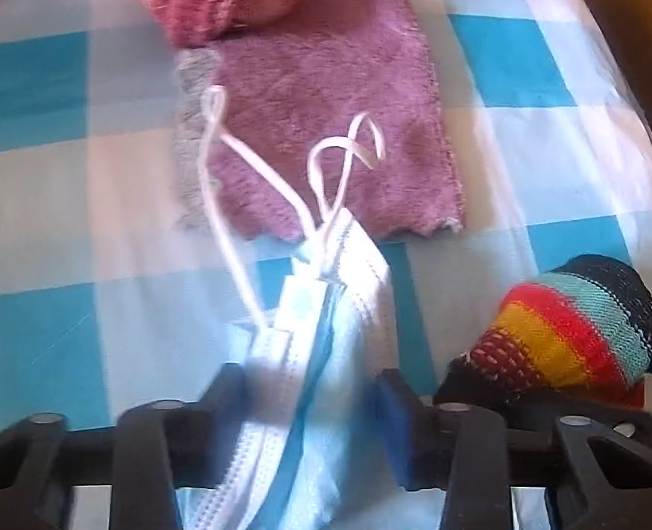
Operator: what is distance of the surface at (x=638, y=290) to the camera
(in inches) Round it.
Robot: 7
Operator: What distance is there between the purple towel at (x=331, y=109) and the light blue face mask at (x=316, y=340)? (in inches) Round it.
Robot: 4
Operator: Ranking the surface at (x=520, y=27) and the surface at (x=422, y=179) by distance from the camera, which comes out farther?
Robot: surface at (x=520, y=27)
